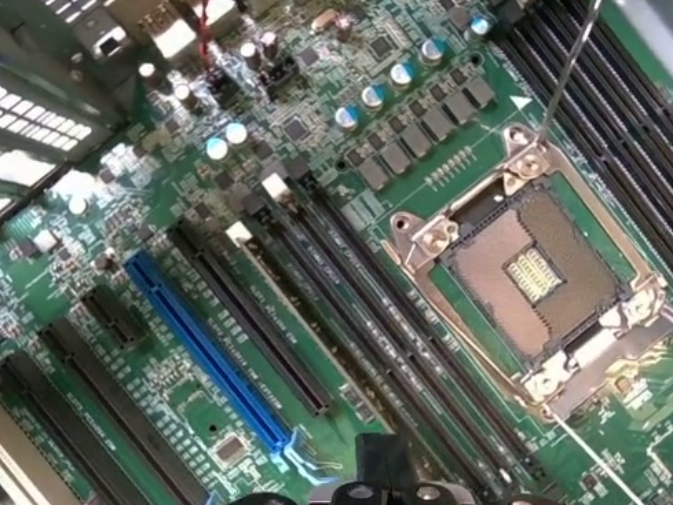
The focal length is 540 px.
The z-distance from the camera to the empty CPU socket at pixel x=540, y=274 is 21.1 centimetres.
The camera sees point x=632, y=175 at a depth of 21.0 centimetres.
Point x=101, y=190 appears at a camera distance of 21.0 centimetres.
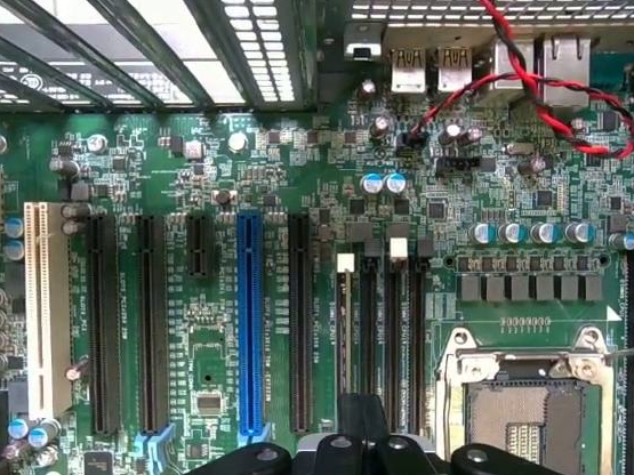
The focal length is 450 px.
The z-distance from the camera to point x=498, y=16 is 7.9 centimetres.
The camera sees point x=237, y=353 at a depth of 19.1 centimetres.
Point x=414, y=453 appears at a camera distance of 9.4 centimetres.
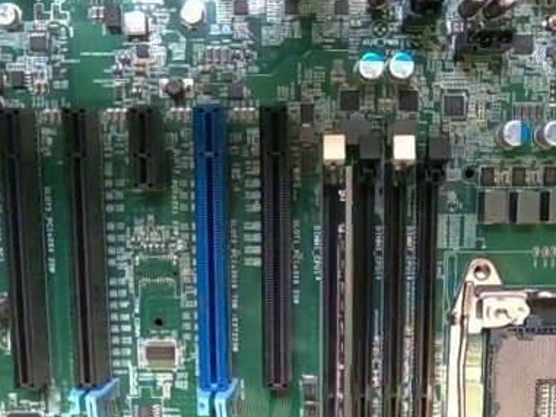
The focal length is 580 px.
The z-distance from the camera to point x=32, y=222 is 18.8 centimetres.
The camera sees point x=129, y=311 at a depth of 19.3 centimetres.
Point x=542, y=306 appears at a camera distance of 18.6 centimetres.
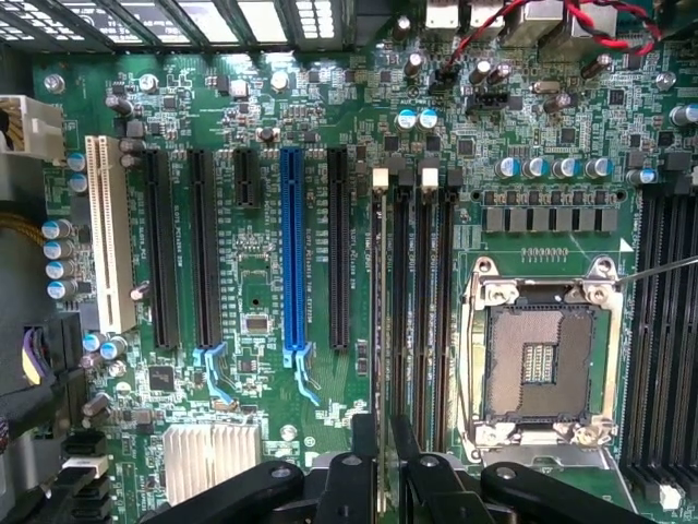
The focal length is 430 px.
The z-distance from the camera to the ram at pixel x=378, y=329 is 20.3 centimetres.
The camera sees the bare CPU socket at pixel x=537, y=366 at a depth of 20.6 centimetres.
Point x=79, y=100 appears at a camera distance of 19.1 centimetres.
